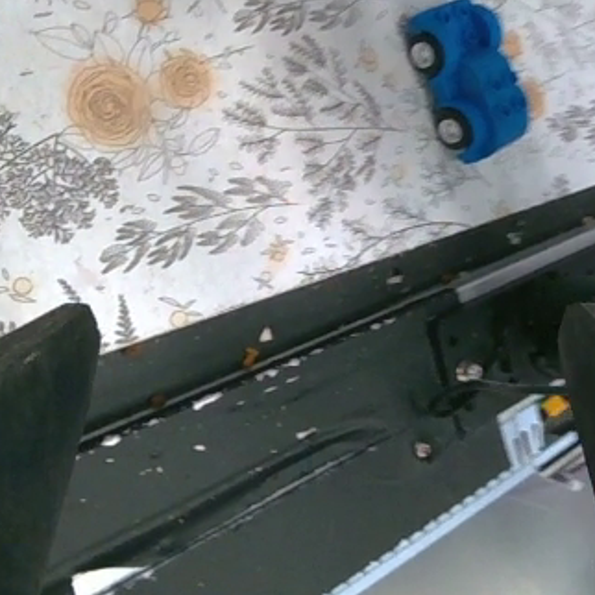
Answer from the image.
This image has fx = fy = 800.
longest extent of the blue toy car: 9.2 centimeters
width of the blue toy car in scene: 5.0 centimeters
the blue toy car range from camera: 46.7 centimeters
